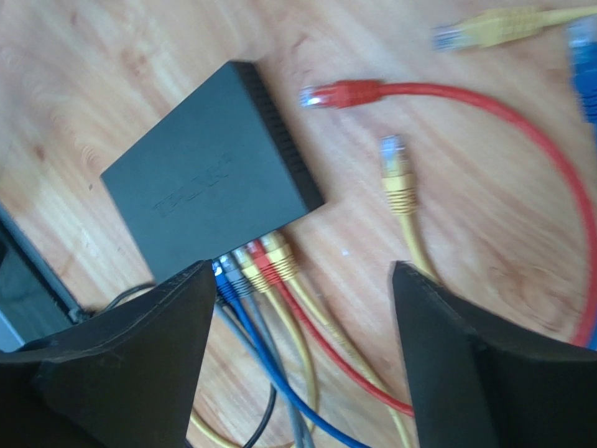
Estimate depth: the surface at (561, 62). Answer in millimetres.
Somewhere near 175 mm.

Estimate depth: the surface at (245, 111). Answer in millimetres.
Somewhere near 233 mm.

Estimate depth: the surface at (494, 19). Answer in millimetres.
Somewhere near 181 mm.

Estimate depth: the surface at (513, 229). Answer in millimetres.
Somewhere near 205 mm.

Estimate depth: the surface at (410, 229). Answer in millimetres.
Somewhere near 229 mm.

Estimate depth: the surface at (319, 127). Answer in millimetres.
Somewhere near 241 mm.

